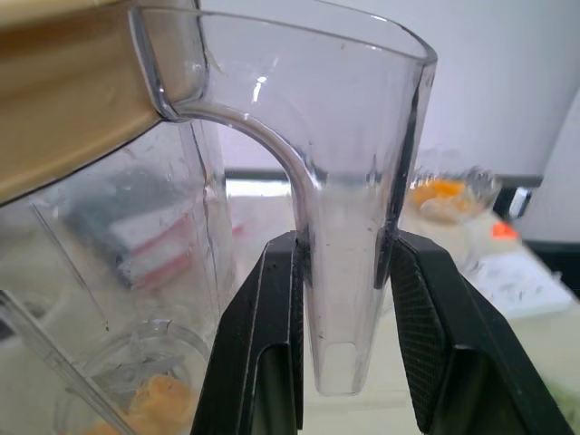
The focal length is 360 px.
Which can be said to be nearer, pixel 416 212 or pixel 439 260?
pixel 439 260

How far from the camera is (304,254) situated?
0.261ft

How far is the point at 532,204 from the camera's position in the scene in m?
0.87

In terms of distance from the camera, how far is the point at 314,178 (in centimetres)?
7.8

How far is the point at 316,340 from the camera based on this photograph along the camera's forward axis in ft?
0.33

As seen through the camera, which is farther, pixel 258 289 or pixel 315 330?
pixel 315 330

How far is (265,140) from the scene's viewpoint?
7.9 centimetres

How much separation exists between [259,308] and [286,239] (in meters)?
0.02

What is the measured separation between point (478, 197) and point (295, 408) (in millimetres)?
605

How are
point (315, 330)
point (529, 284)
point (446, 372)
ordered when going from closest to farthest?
point (446, 372)
point (315, 330)
point (529, 284)

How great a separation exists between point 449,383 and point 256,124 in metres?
0.06

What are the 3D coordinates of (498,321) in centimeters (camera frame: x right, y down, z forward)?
(3.7, 1.8, 6.2)

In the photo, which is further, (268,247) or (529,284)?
(529,284)

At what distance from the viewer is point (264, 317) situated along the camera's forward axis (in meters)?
0.06

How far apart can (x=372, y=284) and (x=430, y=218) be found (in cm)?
52.8

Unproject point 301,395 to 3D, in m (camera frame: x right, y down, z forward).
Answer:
(0.003, 0.034, 0.067)

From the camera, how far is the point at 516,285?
1.395ft

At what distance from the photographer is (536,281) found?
1.421 ft

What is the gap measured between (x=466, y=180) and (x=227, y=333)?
24.89 inches

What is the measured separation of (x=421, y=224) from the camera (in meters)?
0.56

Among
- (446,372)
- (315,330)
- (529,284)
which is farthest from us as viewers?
(529,284)

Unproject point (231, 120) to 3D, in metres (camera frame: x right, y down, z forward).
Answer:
(-0.011, -0.020, 0.075)
